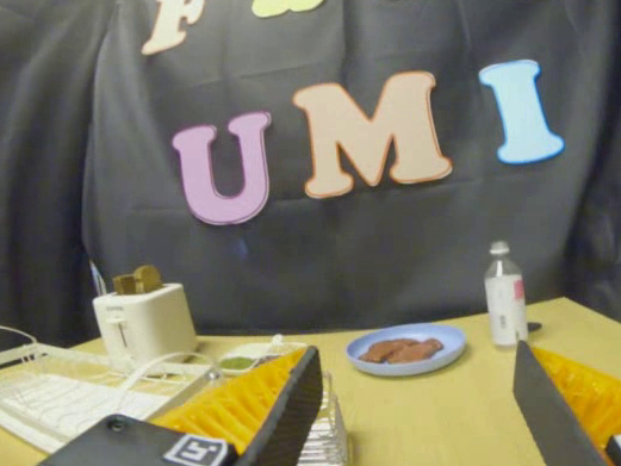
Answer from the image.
camera to point x=354, y=212 distance pls
Reply in plain English.

Seen from the camera, point x=354, y=212 lies at a depth of 954 mm.

Which object lies further away from the lens, point x=125, y=242 or point x=411, y=272? Reply in plain English.

Between point x=125, y=242 and point x=411, y=272, the object deeper in the scene is point x=125, y=242.

Tell me whether point x=122, y=317 is closer to the camera than point x=106, y=178. Reply YES or NO.

YES

What's the 3D distance point x=336, y=340 to point x=106, y=178? Reply in plain English.

The straight-line distance between point x=336, y=340 and point x=106, y=178 is 894 mm.

Is point x=336, y=340 less than 300 mm from the camera? Reply YES or NO.

NO

Not the pixel distance, the real one: how far is point x=492, y=94 from point x=411, y=272? Reply in plain English.

The vector from point x=492, y=94 to point x=411, y=272 has a length of 542 mm.

Along the viewing direction, how far away is point x=492, y=94? Reply in plain English.

Seen from the camera, point x=492, y=94 lies at a depth of 817 mm.

